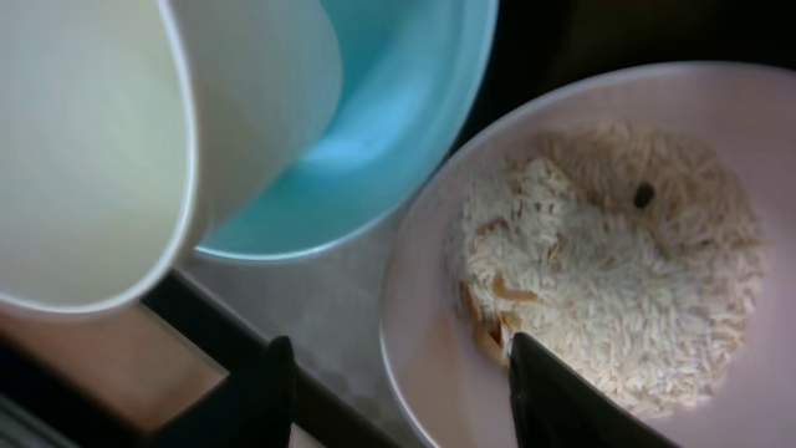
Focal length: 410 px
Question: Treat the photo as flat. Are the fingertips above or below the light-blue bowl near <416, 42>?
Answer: below

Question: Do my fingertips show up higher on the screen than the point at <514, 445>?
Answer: yes

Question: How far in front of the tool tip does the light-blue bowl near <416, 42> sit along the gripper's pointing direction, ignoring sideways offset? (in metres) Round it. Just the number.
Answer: 0.06

